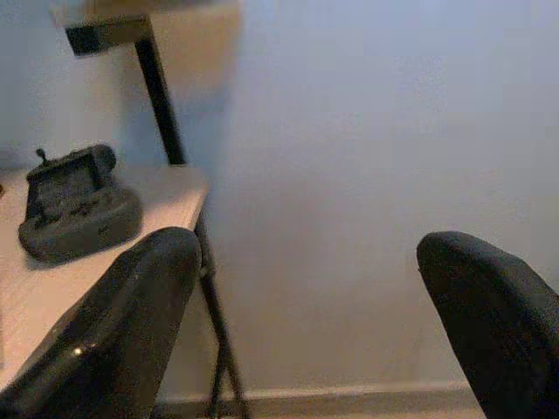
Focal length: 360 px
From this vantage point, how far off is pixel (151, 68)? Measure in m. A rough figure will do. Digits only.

0.41

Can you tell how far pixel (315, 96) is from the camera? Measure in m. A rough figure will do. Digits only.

0.47

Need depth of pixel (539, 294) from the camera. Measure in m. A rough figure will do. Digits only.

0.06

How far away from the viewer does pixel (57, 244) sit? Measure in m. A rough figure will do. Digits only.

0.29

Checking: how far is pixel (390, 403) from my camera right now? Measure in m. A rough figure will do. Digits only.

0.83

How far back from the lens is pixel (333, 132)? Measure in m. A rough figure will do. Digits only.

0.50

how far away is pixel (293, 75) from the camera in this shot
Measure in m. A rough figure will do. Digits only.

0.46

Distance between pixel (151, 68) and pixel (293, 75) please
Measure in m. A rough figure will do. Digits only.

0.17

